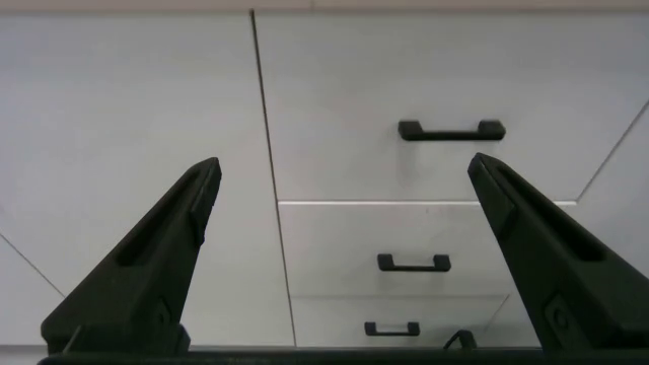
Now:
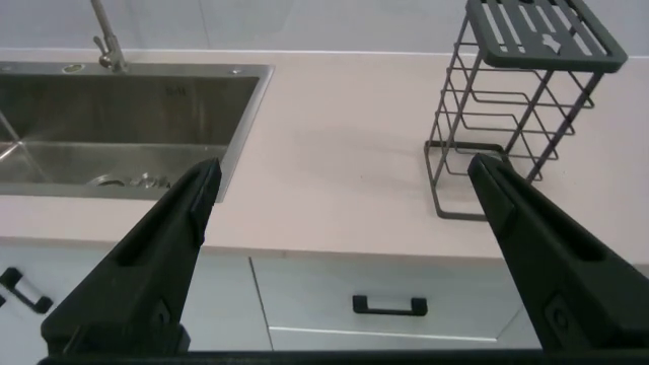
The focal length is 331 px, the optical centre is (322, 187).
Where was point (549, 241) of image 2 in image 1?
on the gripper
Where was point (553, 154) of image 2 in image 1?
out of view
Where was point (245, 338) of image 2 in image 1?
[243, 219]
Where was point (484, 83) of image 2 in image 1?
out of view
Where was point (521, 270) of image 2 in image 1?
on the gripper
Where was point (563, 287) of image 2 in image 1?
on the gripper
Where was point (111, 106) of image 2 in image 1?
out of view
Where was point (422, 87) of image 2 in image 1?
out of view
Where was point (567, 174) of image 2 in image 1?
out of view
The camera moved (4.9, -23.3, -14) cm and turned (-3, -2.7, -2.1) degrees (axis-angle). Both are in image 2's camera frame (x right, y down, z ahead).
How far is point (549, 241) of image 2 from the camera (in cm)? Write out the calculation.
Same point in image 1: it moves with the camera, so can't triangulate
Depth by eye: about 8.6 cm
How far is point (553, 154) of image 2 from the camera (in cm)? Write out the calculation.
Same point in image 1: out of view, so can't triangulate
Depth by eye: about 45.8 cm
